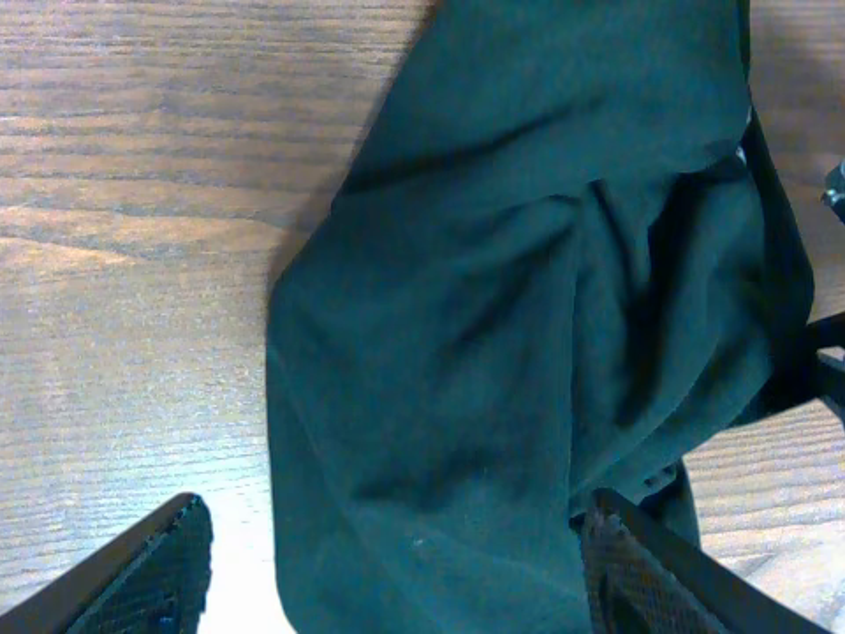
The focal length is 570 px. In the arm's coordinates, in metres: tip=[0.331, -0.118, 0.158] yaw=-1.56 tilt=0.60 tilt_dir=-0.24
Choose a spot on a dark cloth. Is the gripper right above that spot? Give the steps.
Dark cloth: pixel (543, 293)
Going straight down, the gripper lands at: (324, 443)
Error right in the picture ≈ 0.090 m
Error up in the picture ≈ 0.063 m
Picture right, in the arm's axes = (cos(yaw), sin(yaw)) = (cos(-1.56), sin(-1.56)) = (0.011, -1.000)
Picture up, in the arm's axes = (-sin(yaw), cos(yaw)) = (1.000, 0.011)
Move = error right × picture right + error up × picture up = 0.090 × (0.011, -1.000) + 0.063 × (1.000, 0.011) = (0.064, -0.089) m
Target = tip + move = (0.331, -0.118) + (0.064, -0.089) = (0.395, -0.207) m
Distance to move = √(0.064² + (-0.089)²) = 0.110 m
Lined up (within 0.02 m)? 0.110 ≥ 0.02, so no
